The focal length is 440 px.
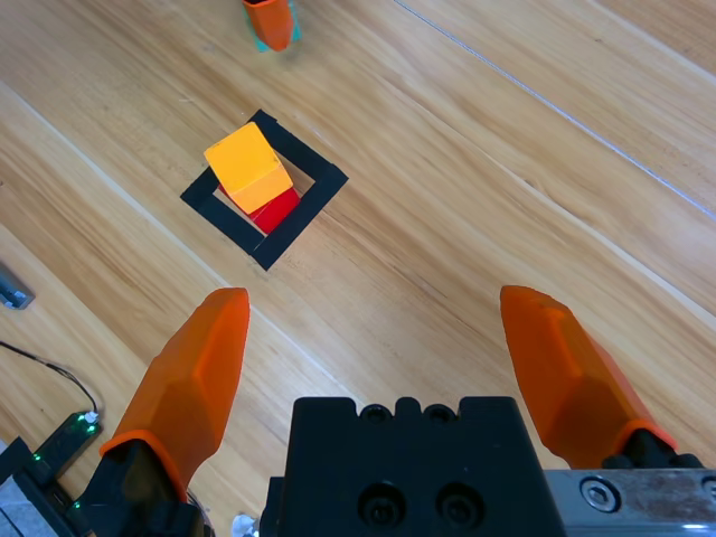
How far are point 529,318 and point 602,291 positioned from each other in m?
0.248

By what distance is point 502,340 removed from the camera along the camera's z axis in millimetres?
333

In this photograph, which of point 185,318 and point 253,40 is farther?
point 253,40

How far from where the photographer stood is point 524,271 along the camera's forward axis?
340 millimetres

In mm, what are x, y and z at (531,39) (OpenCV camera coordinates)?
(149, -204, 371)

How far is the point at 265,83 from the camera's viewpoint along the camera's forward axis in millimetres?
382

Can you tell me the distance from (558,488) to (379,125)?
0.337 m

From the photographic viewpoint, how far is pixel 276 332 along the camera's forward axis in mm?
345

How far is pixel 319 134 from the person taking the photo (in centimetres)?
37.1

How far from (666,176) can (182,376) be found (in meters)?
0.389

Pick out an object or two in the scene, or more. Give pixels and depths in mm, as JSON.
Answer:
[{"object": "red cube", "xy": [274, 206], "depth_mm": 327}, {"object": "yellow cube", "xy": [248, 166], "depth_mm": 283}]

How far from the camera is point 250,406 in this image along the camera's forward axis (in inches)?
13.28

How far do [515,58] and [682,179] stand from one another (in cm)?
16.6

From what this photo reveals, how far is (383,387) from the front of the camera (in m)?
0.333

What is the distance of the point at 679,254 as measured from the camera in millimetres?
334

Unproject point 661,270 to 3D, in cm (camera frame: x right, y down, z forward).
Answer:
(23.3, -0.6, 33.3)

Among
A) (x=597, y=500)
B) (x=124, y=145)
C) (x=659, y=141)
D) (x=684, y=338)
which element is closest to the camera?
(x=597, y=500)

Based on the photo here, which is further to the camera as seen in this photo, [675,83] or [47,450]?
[675,83]
